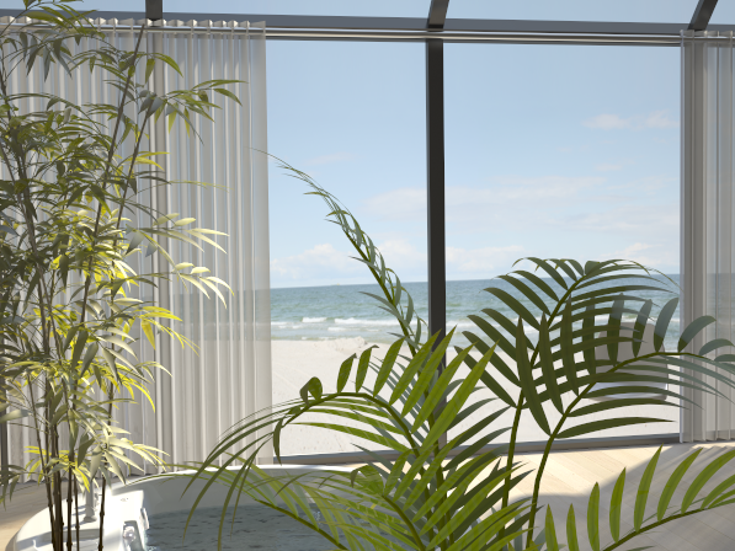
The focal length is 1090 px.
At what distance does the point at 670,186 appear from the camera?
15578 mm

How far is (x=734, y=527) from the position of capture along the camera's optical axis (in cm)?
420

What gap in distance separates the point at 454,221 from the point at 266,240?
428 inches

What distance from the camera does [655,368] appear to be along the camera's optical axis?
5.17 feet

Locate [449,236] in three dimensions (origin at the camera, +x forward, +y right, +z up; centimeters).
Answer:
(1577, 119, 56)

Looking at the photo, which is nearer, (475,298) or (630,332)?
(630,332)

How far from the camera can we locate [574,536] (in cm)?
155

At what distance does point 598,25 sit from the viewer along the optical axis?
215 inches

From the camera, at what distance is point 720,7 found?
1532 cm

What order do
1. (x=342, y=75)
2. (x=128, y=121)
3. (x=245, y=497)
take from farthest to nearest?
(x=342, y=75)
(x=245, y=497)
(x=128, y=121)

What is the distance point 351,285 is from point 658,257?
4.42m

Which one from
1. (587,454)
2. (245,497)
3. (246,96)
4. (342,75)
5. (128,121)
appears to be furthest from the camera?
(342,75)

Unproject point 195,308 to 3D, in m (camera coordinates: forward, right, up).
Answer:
(5.03, -0.79, -0.15)

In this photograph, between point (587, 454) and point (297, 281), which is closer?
point (587, 454)

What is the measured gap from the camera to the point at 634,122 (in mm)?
15561

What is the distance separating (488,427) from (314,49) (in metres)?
6.00

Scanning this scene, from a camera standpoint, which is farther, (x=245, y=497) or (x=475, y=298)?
(x=475, y=298)

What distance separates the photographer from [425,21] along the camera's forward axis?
5.28 metres

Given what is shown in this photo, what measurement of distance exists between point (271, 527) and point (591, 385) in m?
2.83

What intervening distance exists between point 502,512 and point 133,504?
3016 millimetres

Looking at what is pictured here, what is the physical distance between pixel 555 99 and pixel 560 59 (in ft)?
1.85

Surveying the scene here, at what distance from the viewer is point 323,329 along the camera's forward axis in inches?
618

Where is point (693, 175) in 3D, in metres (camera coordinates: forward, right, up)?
(5.45, 1.63, 0.50)
